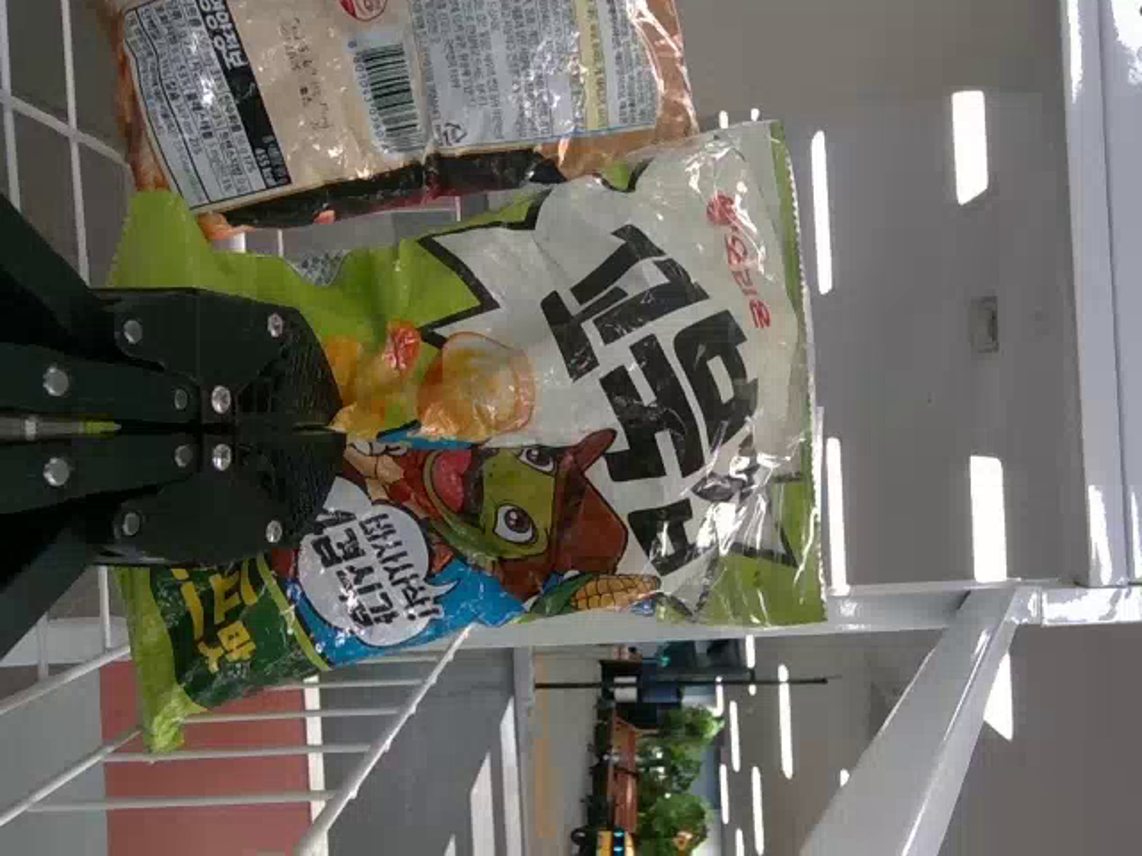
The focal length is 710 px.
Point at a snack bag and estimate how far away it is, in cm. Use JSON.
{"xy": [279, 111], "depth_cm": 22.4}
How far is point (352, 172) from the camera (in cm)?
23.9
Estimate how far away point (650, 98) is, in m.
0.25
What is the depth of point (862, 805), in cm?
12.9
